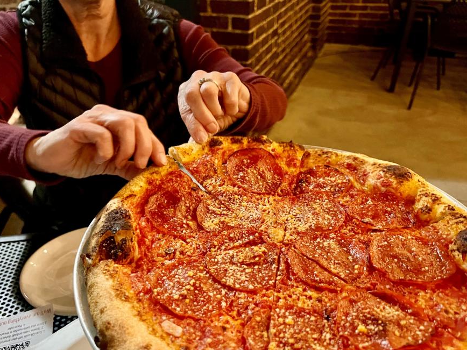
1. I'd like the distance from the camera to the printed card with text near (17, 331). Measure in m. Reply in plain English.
The estimated depth of the printed card with text near (17, 331) from the camera is 0.605 metres.
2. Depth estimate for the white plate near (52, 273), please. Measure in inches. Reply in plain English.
Relative to the camera, the white plate near (52, 273) sits at a depth of 26.5 inches.
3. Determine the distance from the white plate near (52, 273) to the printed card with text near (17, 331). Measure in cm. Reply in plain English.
The 3D distance between the white plate near (52, 273) and the printed card with text near (17, 331) comes to 8.8 centimetres.
